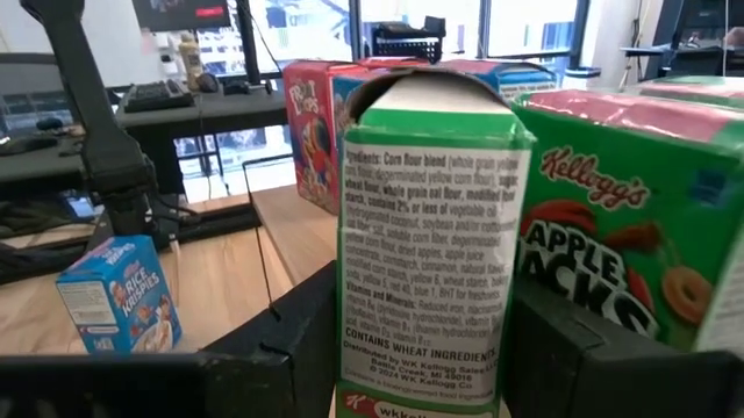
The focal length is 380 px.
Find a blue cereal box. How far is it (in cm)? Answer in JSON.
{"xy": [112, 286], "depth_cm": 31.4}
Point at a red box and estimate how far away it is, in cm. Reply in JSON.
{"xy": [308, 74], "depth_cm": 30.5}
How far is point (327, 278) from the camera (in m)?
0.091
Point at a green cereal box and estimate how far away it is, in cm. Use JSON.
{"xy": [437, 143], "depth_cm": 6.8}
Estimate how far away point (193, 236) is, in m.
0.617
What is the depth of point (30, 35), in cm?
219.7
